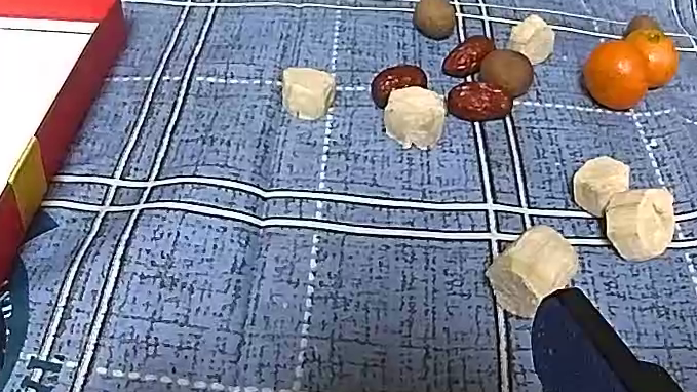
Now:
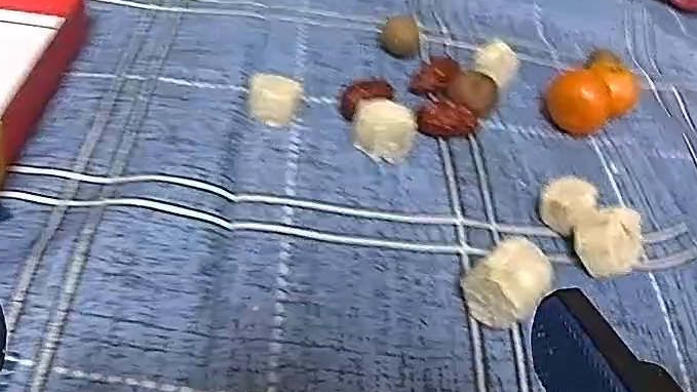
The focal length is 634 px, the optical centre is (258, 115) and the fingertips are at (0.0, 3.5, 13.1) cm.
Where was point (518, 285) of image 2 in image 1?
[540, 276]
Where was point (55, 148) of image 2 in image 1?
[96, 155]
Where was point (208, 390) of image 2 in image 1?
[238, 386]
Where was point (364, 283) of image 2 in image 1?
[392, 275]
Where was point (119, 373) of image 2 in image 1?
[155, 371]
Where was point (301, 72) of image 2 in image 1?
[334, 61]
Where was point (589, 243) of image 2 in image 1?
[620, 226]
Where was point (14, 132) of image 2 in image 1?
[55, 143]
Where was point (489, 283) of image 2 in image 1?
[511, 274]
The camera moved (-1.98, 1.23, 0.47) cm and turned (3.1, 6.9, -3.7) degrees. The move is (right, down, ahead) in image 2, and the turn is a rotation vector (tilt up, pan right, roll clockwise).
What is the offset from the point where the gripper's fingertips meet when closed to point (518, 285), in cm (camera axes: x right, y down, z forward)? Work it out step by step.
Same point in image 1: (540, 276)
Lens distortion: significant, but it mostly cancels in the depth
Corrected for the turn = (540, 276) rotated by (-3.1, -6.9, 3.7) degrees = (445, 320)
Parallax in x = 445 − 518 = -73 px
Pixels from centre = 445 − 258 = 187 px
Depth = (focal length × move right − pixels from centre × move ahead) / parallax = (634 × (-1.98) − 187 × 0.47) / (-73) = (-1255.32 − 87.89) / (-73) = -1343.21 / (-73) = 18.4 cm
Right of the camera ≈ 8.3 cm
Down from the camera ≈ 5.4 cm
From the fingertips = (right, down, depth) − fingertips = (8.3, 5.4, 18.4) − (0.0, 3.5, 13.1) = (8.3, 1.9, 5.3) cm
Between the fingers? no
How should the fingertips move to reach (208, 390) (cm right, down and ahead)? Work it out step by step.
Same point in image 1: (238, 386)
Lens distortion: significant, but it mostly cancels in the depth
Corrected for the turn = (238, 386) rotated by (-3.1, -6.9, 3.7) degrees = (140, 427)
Parallax in x = 140 − 208 = -68 px
Pixels from centre = 140 − 258 = -118 px
Depth = (focal length × move right − pixels from centre × move ahead) / parallax = (634 × (-1.98) − (-118) × 0.47) / (-68) = (-1255.32 − (-55.46)) / (-68) = -1199.86 / (-68) = 17.6 cm
Right of the camera ≈ -1.5 cm
Down from the camera ≈ 8.2 cm
From the fingertips = (right, down, depth) − fingertips = (-1.5, 8.2, 17.6) − (0.0, 3.5, 13.1) = (-1.5, 4.7, 4.5) cm
Between the fingers? no
